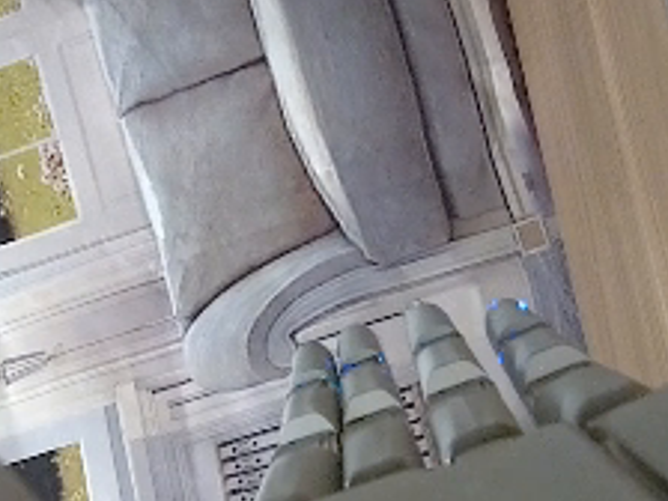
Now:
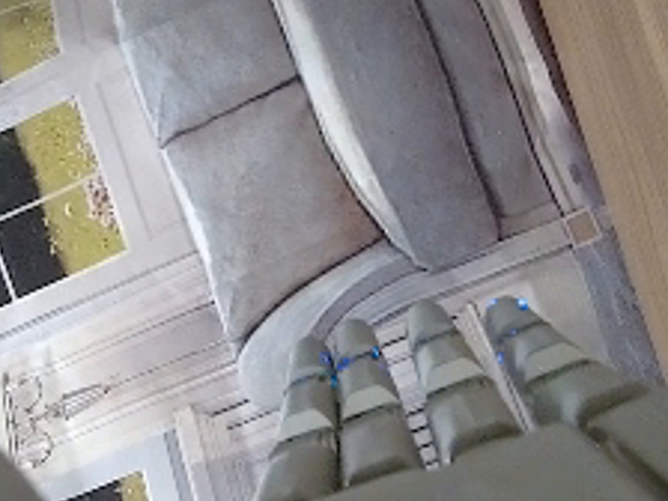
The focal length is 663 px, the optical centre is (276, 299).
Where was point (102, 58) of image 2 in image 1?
[65, 18]
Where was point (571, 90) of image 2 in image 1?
[531, 98]
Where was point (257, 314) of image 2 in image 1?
[207, 294]
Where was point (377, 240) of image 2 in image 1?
[330, 230]
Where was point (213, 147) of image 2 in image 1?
[173, 121]
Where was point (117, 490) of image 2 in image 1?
[53, 460]
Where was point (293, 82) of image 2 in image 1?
[259, 62]
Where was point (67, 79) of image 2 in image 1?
[28, 36]
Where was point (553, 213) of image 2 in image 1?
[504, 218]
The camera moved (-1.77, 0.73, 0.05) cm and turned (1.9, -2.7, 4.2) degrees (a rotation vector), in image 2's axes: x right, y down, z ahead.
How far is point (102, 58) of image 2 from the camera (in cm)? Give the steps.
In image 1: (65, 18)
Lens distortion: small, but non-square pixels can throw off triangulation
Depth ≈ 63.9 cm
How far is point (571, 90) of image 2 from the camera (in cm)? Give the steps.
In image 1: (531, 98)
Lens distortion: small, but non-square pixels can throw off triangulation
Depth ≈ 55.4 cm
